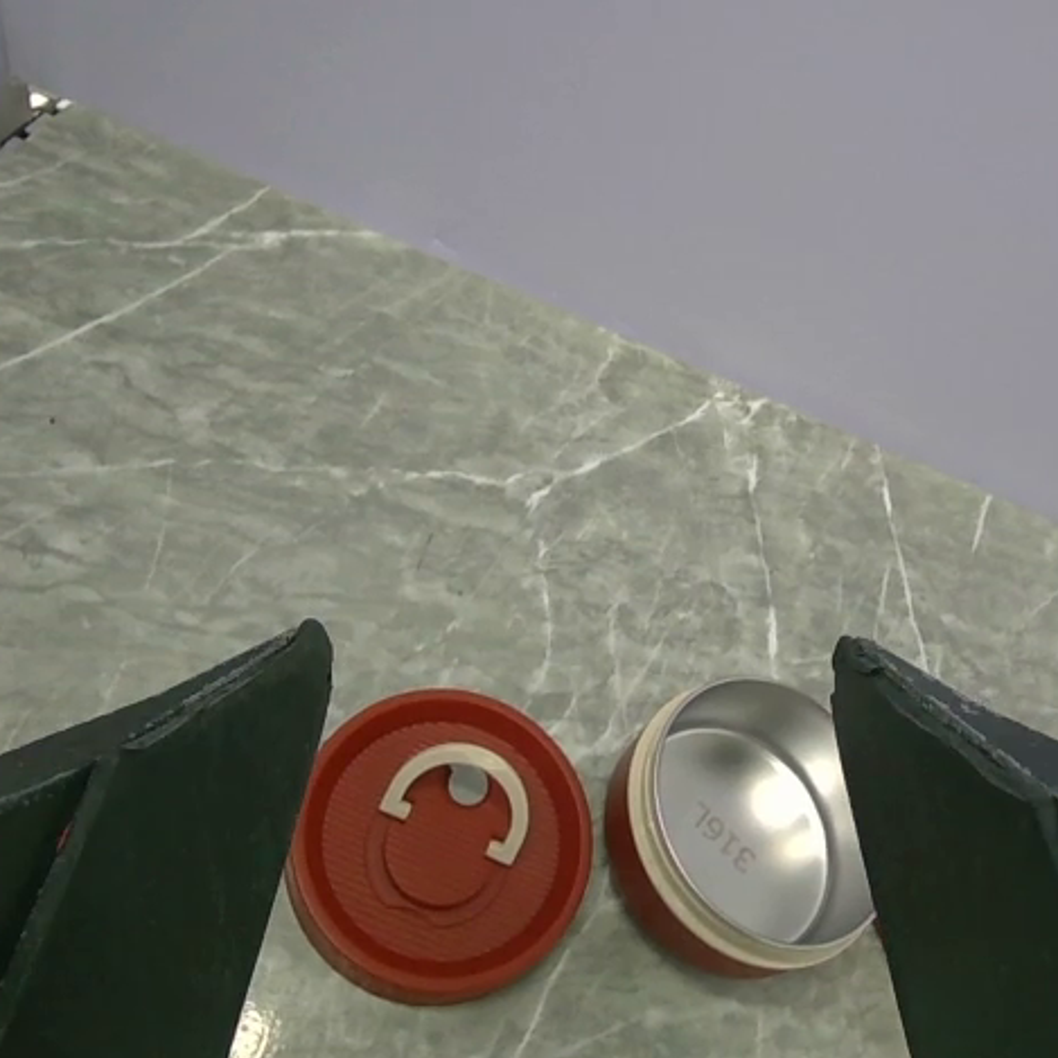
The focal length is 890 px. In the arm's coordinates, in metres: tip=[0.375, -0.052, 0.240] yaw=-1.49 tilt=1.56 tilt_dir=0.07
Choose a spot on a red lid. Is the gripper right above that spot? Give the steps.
Red lid: at (438, 869)
Spot straight below the gripper: (363, 953)
Error right in the image ≈ 0.023 m
Error up in the image ≈ 0.031 m
Image right, in the arm's axes = (cos(yaw), sin(yaw)) = (cos(-1.49), sin(-1.49)) = (0.081, -0.997)
Image up, in the arm's axes = (-sin(yaw), cos(yaw)) = (0.997, 0.081)
Move = error right × image right + error up × image up = 0.023 × (0.081, -0.997) + 0.031 × (0.997, 0.081) = (0.033, -0.020) m
Goal = tip + move = (0.375, -0.052) + (0.033, -0.020) = (0.408, -0.072) m
Distance to move = √(0.033² + (-0.020)²) = 0.039 m
Lined up (within 0.02 m)? 0.039 ≥ 0.02, so no
